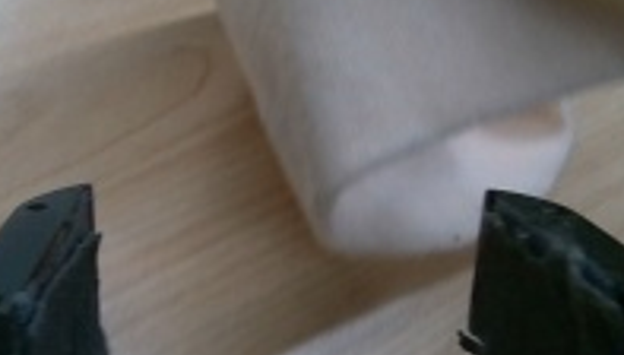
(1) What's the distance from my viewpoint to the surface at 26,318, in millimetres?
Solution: That's 64mm.
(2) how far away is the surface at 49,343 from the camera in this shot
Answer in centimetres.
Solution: Somewhere near 6.9cm.
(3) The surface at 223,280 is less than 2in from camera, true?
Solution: No
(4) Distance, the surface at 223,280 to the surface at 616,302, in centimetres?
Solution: ~6.7cm
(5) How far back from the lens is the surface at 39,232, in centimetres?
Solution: 7.8cm from the camera.
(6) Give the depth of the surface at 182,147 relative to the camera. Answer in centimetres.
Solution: 13.8cm, roughly.
